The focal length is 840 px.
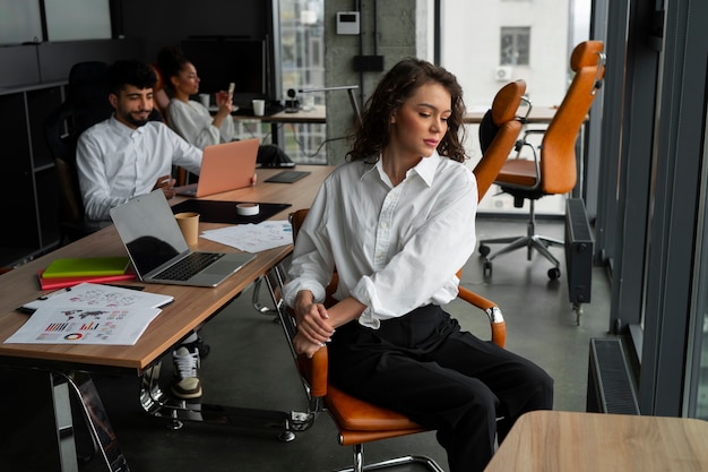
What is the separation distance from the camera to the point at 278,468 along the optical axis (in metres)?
2.74

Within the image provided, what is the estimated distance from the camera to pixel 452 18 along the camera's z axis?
19.2 ft

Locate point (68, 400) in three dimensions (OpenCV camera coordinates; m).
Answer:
(-0.73, 0.42, 2.15)

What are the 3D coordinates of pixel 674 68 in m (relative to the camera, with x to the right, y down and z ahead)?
(0.86, -0.45, 2.26)

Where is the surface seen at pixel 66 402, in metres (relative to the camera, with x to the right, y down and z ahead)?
(-0.73, 0.42, 2.15)

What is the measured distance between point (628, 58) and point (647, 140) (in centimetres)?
36

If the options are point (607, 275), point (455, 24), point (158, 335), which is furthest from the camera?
point (455, 24)

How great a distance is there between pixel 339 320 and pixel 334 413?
0.24 m

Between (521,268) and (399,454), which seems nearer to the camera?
(399,454)

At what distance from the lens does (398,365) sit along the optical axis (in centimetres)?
217

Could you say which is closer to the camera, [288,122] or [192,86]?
[192,86]

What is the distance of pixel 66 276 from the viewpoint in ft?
7.70

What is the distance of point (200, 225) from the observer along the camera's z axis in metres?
2.96

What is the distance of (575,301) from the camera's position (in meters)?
3.97

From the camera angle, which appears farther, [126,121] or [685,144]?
[126,121]

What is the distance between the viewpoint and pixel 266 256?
8.54 ft

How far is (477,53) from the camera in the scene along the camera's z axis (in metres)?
5.88

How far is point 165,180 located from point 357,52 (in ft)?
7.36

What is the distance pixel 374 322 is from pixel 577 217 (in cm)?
259

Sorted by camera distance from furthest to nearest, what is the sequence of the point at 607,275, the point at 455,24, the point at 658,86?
the point at 455,24 > the point at 607,275 > the point at 658,86

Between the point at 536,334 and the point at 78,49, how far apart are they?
12.6 feet

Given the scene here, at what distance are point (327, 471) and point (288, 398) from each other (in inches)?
22.5

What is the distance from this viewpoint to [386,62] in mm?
5227
